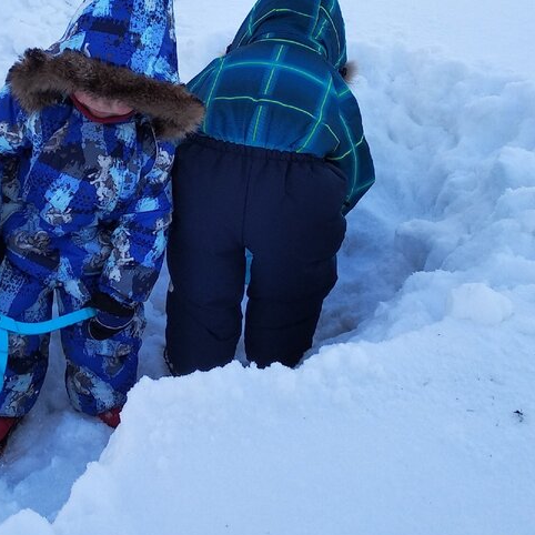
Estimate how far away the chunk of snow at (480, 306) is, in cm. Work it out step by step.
Endpoints: (449, 297), (513, 309)
Real size ≈ 13.6 cm
Size in the image = sqrt((513 - 449)^2 + (309 - 297)^2) = 65 px
Focal length ≈ 820 px
Depth = focal length * real size / size in the image = 820 * 13.6 / 65 = 171.6 cm
